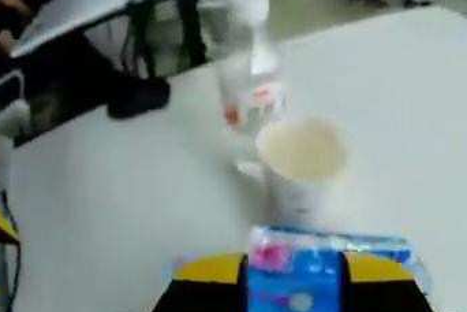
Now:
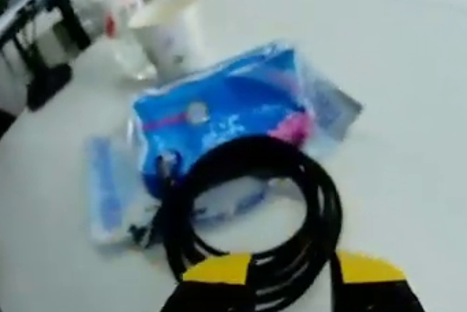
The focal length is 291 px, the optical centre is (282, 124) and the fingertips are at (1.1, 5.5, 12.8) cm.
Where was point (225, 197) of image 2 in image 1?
out of view
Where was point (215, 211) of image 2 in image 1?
out of view
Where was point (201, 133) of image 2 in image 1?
out of view
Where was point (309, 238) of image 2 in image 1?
out of view
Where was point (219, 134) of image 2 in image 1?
out of view
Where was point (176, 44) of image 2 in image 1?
[306, 199]
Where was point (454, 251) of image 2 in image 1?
out of view
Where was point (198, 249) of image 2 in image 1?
out of view
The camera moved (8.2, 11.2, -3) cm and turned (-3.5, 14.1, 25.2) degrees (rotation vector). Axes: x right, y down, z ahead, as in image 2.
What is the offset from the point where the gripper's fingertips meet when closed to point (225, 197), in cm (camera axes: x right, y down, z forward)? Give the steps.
Same point in image 1: out of view, so can't triangulate
Estimated depth ≈ 17.4 cm
Right of the camera ≈ -3.5 cm
Down from the camera ≈ 4.5 cm
Offset = (right, down, depth) - fingertips = (-3.5, 4.5, 17.4) - (1.1, 5.5, 12.8) = (-4.6, -1.0, 4.6) cm
Between the fingers? no
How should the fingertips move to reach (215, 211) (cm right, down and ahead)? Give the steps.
Same point in image 1: out of view, so can't triangulate
Estimated depth ≈ 16.9 cm
Right of the camera ≈ -4.1 cm
Down from the camera ≈ 5.3 cm
Offset = (right, down, depth) - fingertips = (-4.1, 5.3, 16.9) - (1.1, 5.5, 12.8) = (-5.2, -0.2, 4.1) cm
Between the fingers? no
